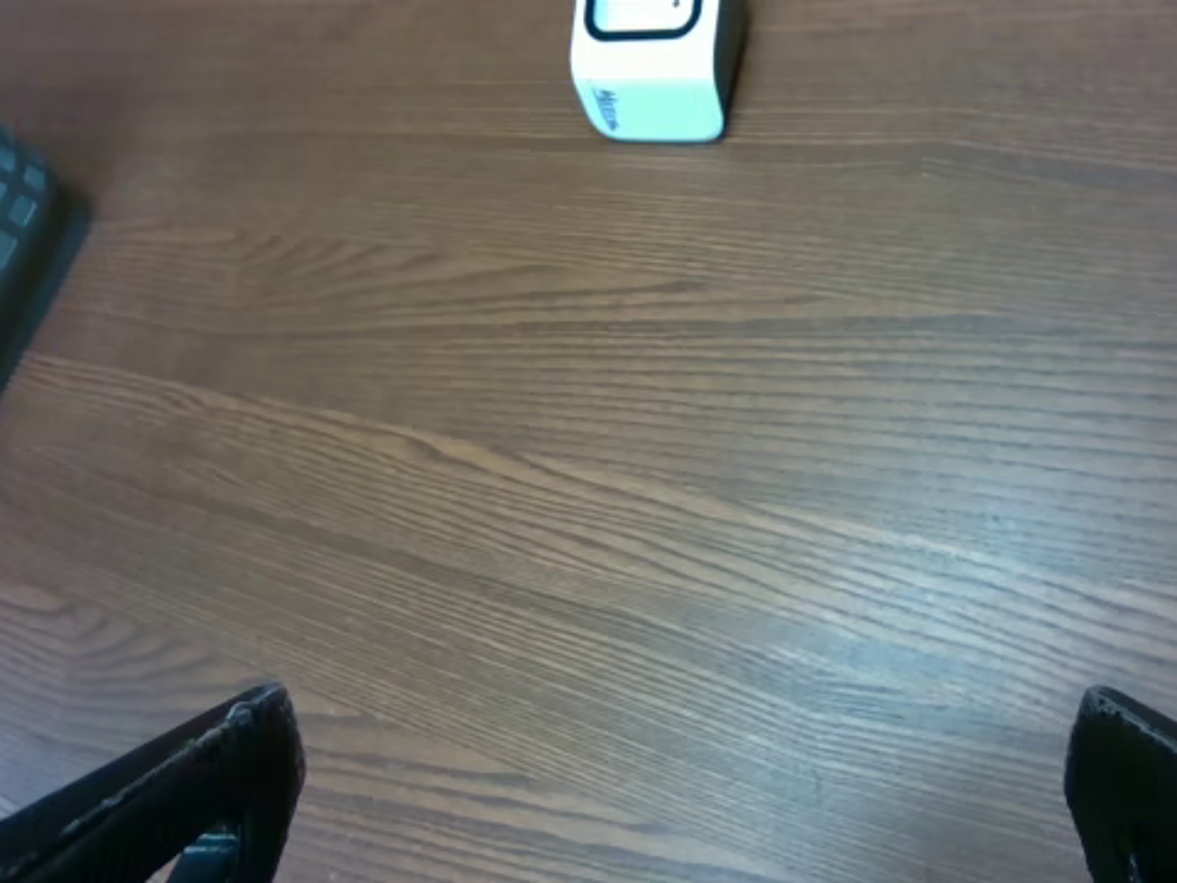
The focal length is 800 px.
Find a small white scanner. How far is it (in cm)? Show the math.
Position in the image: (655, 47)
Edge pixels: (572, 71), (736, 71)
Apparent span = 736 - 572 = 164 px
Actual span ≈ 9.7 cm
Distance = focal length * actual span / apparent span = 800 * 9.7 / 164 = 47.3 cm
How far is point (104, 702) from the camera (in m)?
0.50
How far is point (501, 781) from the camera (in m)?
0.41
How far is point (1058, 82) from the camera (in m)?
0.43
